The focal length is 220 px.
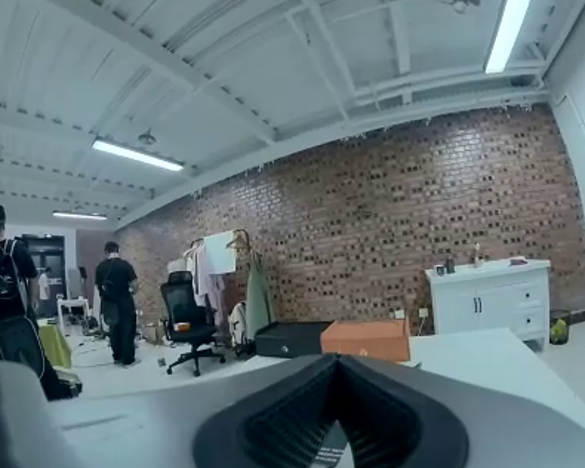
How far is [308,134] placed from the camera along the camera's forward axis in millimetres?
2636

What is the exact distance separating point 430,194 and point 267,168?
2.01 meters

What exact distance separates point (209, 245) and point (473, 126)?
127.29 inches

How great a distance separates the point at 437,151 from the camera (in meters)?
1.89

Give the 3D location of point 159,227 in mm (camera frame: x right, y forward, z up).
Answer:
(-2560, 4145, 144)

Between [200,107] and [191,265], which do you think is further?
[191,265]

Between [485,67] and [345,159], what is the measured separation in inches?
64.31

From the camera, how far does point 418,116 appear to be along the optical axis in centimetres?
196.8

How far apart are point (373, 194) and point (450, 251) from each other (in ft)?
3.17

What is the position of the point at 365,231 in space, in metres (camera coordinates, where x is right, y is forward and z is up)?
(0.742, 2.217, 0.028)

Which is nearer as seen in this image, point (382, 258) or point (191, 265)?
point (382, 258)

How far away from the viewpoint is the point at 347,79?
173.9 cm

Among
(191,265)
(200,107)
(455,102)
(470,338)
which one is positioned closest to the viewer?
(470,338)

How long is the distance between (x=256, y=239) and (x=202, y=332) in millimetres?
1285

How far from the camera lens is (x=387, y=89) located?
6.061ft

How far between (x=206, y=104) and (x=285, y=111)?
89.2 centimetres

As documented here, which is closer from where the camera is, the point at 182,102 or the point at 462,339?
the point at 462,339

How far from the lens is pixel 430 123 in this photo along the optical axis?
1.94 meters

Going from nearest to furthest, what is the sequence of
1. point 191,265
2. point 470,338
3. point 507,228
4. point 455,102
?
point 470,338 < point 507,228 < point 455,102 < point 191,265

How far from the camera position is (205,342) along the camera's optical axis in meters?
2.65

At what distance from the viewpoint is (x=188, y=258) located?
9.258 feet

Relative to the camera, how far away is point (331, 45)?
4.492 feet

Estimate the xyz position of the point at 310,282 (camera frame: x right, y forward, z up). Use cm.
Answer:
(19.2, 249.6, -54.5)
